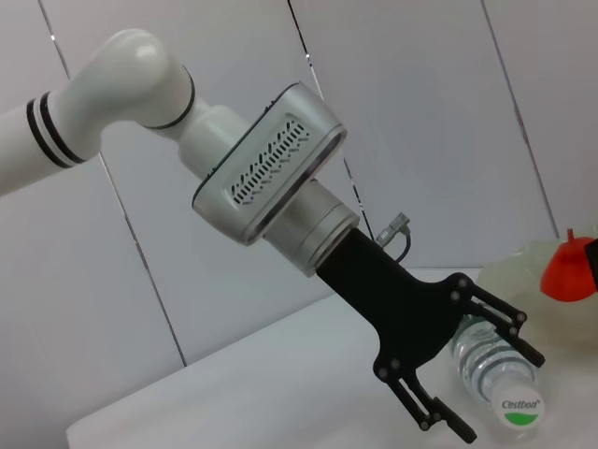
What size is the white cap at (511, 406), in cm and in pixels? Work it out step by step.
Physical span ≈ 3.1 cm
Edge pixels: (498, 416), (536, 390)
Apparent span = √((536 − 498)² + (416 − 390)²) = 46 px
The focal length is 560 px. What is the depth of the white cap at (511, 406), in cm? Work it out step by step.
Distance from the camera = focal length × physical span ÷ apparent span = 560 × 3.1 ÷ 46 = 37.7 cm
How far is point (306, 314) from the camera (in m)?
0.93
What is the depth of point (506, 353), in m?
0.42
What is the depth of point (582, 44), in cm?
59.7
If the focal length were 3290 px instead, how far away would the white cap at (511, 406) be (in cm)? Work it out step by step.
Distance from the camera = focal length × physical span ÷ apparent span = 3290 × 3.1 ÷ 46 = 221.7 cm
